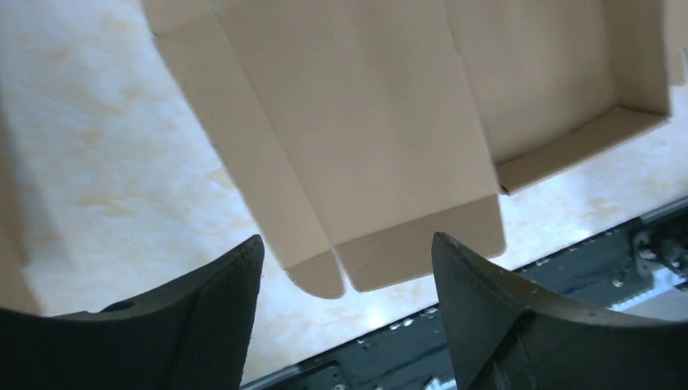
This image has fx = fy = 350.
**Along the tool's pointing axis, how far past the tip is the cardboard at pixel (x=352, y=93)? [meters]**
0.220 m.

